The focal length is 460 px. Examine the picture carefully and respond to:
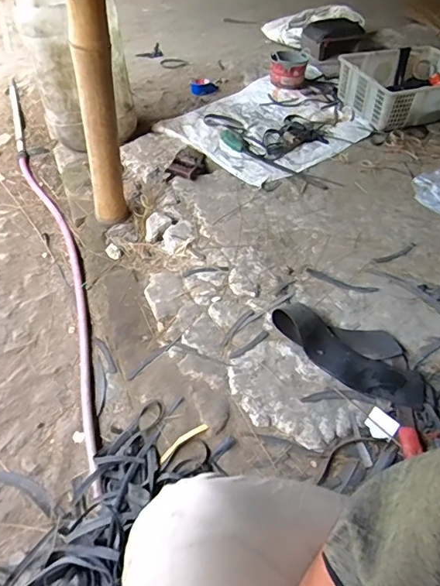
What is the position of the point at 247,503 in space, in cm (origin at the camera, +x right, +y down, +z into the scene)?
(2.3, 16.6, 39.3)

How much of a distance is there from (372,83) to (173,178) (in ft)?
2.484

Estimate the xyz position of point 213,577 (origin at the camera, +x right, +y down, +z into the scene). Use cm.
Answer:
(-0.4, 19.5, 34.9)

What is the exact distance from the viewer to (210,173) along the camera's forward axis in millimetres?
1337

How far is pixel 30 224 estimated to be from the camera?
1.332 metres

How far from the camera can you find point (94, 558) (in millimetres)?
760

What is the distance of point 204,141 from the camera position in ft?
4.666

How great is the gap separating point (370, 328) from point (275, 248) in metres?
0.304

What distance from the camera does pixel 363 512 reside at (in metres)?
0.327

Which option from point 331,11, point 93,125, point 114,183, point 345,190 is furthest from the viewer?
point 331,11

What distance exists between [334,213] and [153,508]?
1.017 m

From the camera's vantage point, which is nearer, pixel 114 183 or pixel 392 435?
pixel 392 435

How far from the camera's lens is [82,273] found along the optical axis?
3.912 ft

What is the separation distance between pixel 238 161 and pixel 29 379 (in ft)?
2.694

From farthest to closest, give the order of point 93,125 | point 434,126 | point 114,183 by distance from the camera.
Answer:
1. point 434,126
2. point 114,183
3. point 93,125

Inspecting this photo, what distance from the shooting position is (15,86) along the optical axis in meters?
1.807

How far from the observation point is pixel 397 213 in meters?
1.285

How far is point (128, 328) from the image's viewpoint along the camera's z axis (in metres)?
1.054

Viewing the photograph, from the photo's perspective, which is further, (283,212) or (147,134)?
(147,134)

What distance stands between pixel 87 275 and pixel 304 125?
903 millimetres

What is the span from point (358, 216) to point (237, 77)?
89.4cm

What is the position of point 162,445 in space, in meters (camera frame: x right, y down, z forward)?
(-0.104, 0.272, 0.889)

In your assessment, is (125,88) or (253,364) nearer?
(253,364)
